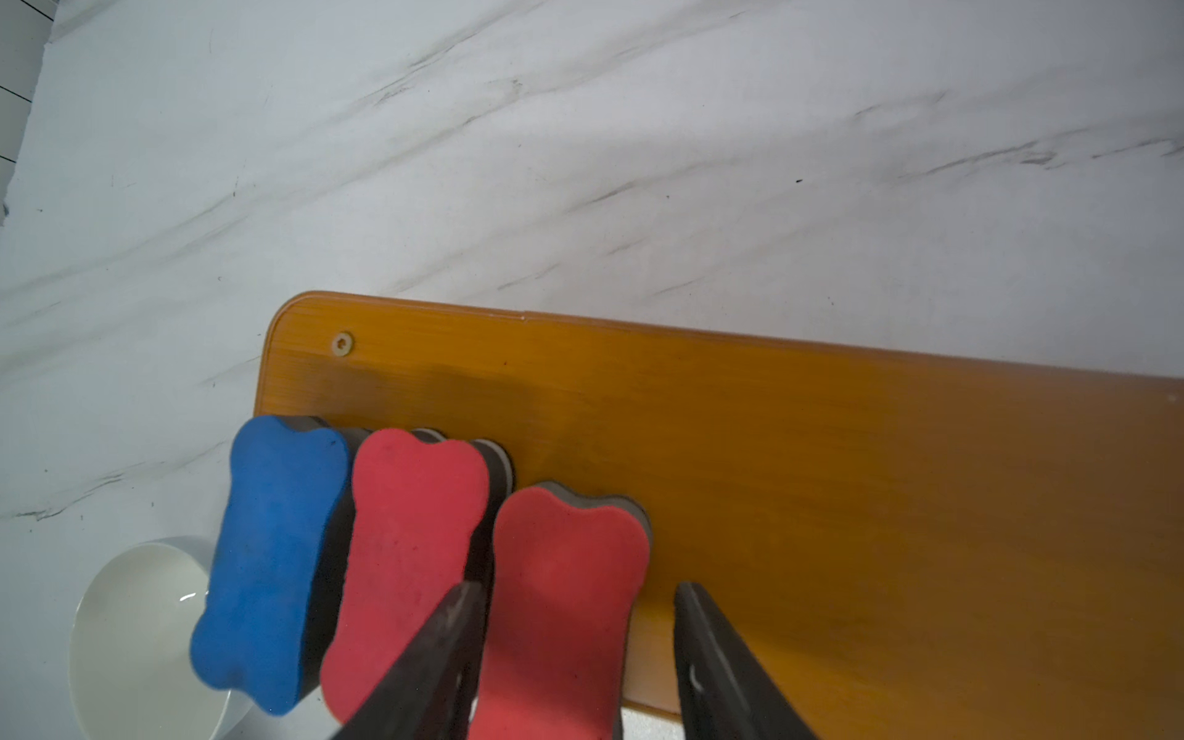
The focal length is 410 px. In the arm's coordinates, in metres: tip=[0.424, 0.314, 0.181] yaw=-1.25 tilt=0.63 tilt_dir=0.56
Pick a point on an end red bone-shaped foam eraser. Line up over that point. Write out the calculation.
End red bone-shaped foam eraser: at (564, 563)
Spot straight below the gripper: (580, 602)
Offset right in the image ≈ -0.004 m
Offset up in the image ≈ 0.008 m
Image right, in the arm's axes = (cos(yaw), sin(yaw)) = (cos(-1.25), sin(-1.25)) = (0.315, -0.949)
Image up, in the arm's axes = (-sin(yaw), cos(yaw)) = (0.949, 0.315)
Move = offset right × image right + offset up × image up = -0.004 × (0.315, -0.949) + 0.008 × (0.949, 0.315) = (0.006, 0.006) m
Goal = tip + move = (0.424, 0.314) + (0.006, 0.006) = (0.430, 0.320) m
Distance to move = √(0.006² + 0.006²) = 0.008 m
Lined up to begin with (within 0.02 m)? 0.008 < 0.02, so yes
